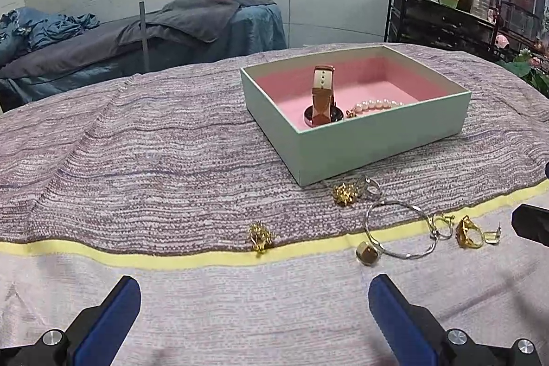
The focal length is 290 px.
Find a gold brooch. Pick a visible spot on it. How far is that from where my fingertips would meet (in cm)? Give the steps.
Where the fingertips would meet: at (252, 269), depth ≈ 13.1 cm
Gold brooch: at (262, 238), depth ≈ 17.8 cm
Forward = object depth - fingertip depth = 17.8 - 13.1 = 4.7 cm
Right of the fingertips ≈ 0.6 cm
Down from the fingertips ≈ -0.8 cm
Straight-line distance = sqrt(forward^2 + right^2 + down^2) = sqrt(4.7^2 + 0.6^2 + (-0.8)^2) = 4.8 cm
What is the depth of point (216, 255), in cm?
17.5
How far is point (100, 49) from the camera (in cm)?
84.0
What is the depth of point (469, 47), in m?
0.64
